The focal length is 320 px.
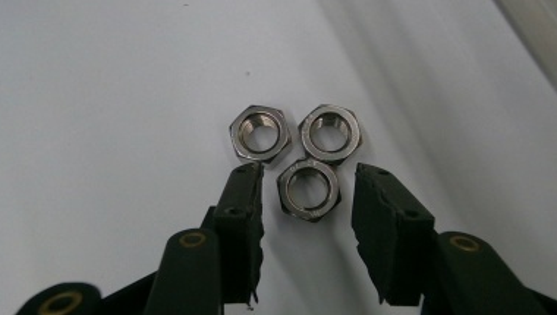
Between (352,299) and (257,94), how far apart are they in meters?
0.09

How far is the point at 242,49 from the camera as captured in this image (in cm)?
13.7

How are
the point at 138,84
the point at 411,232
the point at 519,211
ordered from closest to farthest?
1. the point at 411,232
2. the point at 519,211
3. the point at 138,84

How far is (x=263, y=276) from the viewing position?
115 mm

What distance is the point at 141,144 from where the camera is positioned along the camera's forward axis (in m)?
0.13

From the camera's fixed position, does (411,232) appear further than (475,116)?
No

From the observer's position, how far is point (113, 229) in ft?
0.41

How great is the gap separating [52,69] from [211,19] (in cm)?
7.6

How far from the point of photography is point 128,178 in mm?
128

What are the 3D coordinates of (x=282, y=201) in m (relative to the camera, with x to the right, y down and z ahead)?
(0.001, 0.016, 0.115)

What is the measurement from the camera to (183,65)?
5.41 inches

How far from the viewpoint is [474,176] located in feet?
0.38

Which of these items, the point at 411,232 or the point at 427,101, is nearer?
the point at 411,232

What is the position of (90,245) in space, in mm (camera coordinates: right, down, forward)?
(-74, 34, 123)

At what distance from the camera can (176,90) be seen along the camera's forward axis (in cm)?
13.5

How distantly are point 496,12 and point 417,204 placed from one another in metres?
0.11

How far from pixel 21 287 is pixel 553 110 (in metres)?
0.21

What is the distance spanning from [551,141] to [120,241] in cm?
16.6

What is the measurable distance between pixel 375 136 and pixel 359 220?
0.04 meters

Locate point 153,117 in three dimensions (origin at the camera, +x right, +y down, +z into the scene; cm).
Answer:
(-5.2, -1.7, 13.3)

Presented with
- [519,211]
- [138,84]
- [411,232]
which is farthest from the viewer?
[138,84]

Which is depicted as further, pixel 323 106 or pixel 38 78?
pixel 38 78

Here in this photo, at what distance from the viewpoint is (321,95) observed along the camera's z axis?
12.9cm
